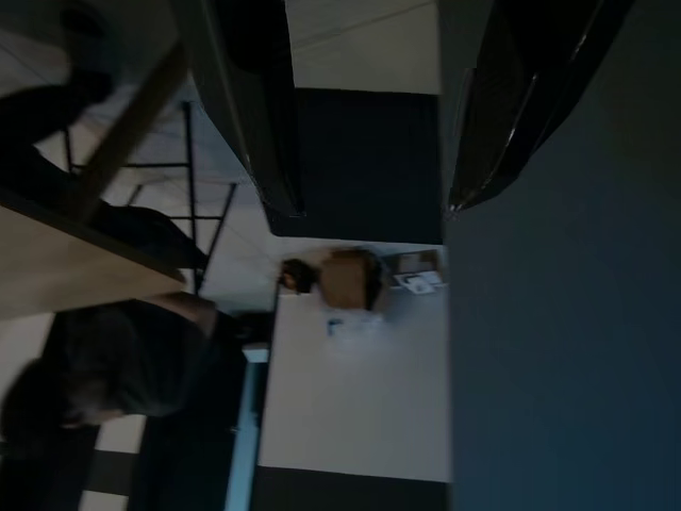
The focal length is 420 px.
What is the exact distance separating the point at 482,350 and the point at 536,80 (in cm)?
27.4

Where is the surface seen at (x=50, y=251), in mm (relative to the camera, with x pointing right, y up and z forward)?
(-322, 13, 475)

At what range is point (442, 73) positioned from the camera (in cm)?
44.7

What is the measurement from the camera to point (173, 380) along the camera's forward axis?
1.127 m

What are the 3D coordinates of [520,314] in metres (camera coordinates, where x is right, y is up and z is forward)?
(0.133, -0.037, 0.309)

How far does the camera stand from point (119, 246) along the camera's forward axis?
0.488 m

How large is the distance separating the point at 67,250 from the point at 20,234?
0.046 metres

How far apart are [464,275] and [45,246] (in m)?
0.435

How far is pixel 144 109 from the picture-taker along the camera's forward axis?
673mm

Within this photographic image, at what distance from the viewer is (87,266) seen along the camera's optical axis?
51.6 cm

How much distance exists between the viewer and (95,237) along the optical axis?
0.459 metres

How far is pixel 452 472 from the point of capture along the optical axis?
0.294 meters

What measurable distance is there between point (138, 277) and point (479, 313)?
42.7 cm

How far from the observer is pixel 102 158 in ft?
2.067

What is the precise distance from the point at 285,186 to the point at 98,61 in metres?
1.191

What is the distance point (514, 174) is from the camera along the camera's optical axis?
8.5 centimetres

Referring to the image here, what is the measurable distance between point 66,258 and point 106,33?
2.501ft

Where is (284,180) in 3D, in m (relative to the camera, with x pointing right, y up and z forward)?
(-0.011, 0.017, 0.086)
